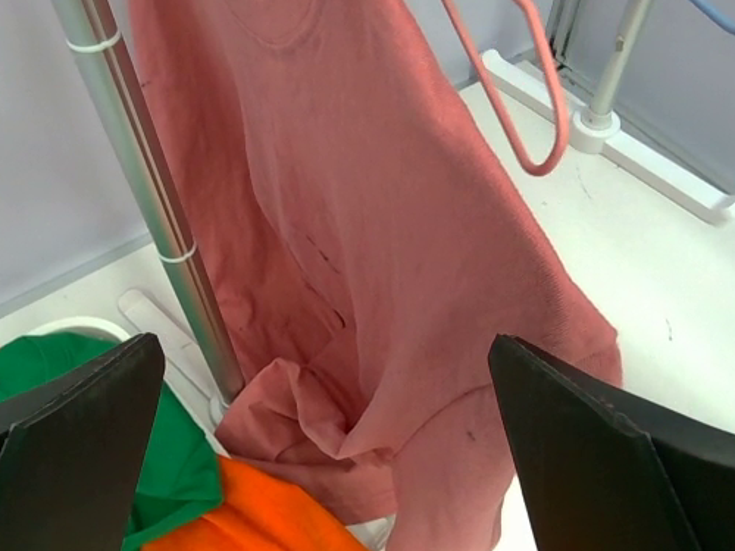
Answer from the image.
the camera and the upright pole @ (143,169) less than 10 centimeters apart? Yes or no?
no
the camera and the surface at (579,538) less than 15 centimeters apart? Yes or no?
yes
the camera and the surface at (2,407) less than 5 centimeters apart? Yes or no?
no
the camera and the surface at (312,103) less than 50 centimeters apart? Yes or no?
yes
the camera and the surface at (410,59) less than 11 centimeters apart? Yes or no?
no
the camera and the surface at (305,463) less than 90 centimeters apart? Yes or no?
yes
